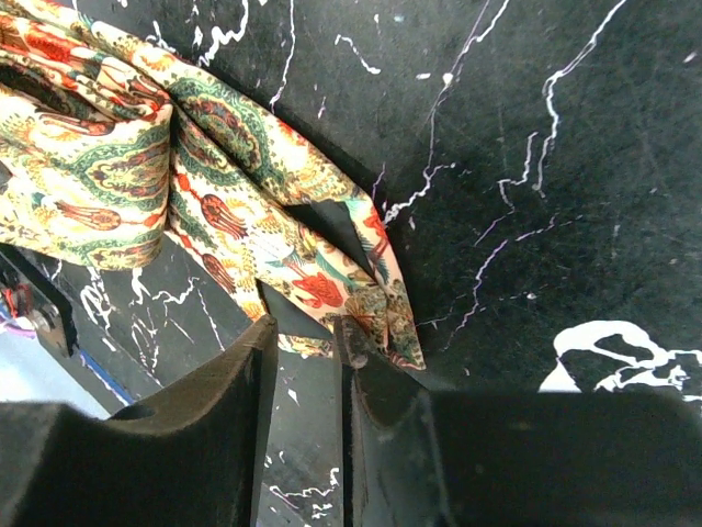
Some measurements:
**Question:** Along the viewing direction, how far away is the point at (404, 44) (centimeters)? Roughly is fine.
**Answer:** Around 10 cm

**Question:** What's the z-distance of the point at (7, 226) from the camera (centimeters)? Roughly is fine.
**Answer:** Around 14 cm

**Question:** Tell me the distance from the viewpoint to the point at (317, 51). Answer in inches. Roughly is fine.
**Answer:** Around 4 in

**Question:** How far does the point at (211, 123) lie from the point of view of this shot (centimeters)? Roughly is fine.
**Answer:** Around 13 cm

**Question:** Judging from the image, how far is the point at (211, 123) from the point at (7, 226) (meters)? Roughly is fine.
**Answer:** Around 0.07 m

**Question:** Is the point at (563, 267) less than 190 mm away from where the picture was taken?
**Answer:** Yes

